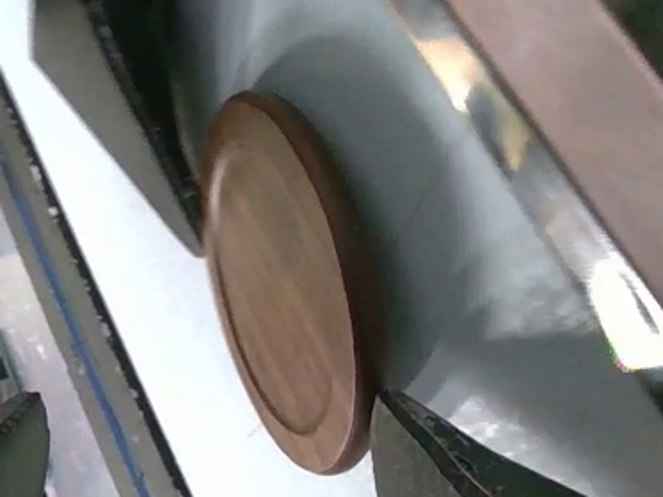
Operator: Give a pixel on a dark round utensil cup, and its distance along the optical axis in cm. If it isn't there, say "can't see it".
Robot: can't see it
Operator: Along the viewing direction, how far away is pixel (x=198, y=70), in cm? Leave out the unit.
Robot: 20.7
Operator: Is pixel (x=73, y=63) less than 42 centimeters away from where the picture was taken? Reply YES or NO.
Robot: YES
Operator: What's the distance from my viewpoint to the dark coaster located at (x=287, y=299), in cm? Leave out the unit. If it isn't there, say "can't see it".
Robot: 17.8
